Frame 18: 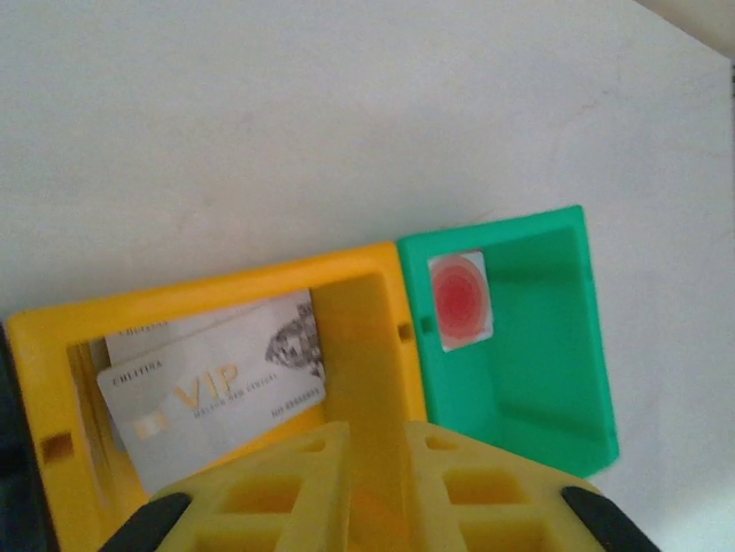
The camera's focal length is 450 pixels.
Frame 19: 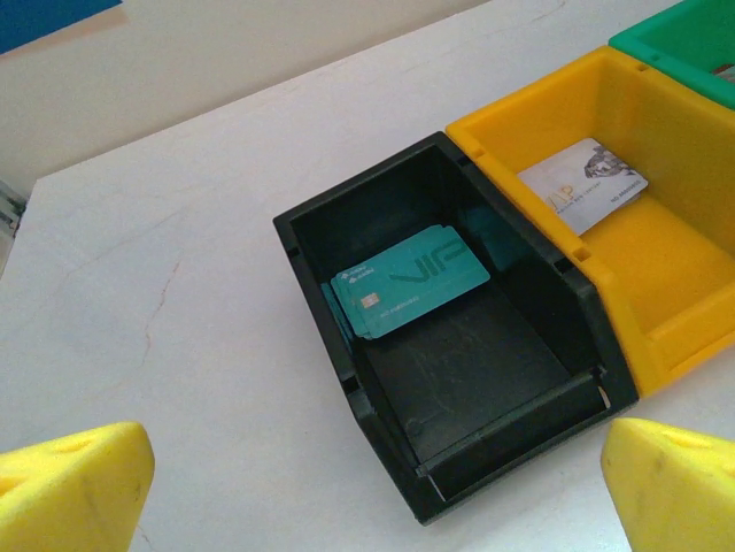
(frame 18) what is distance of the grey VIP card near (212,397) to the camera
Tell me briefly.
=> About 19.2 cm from the camera.
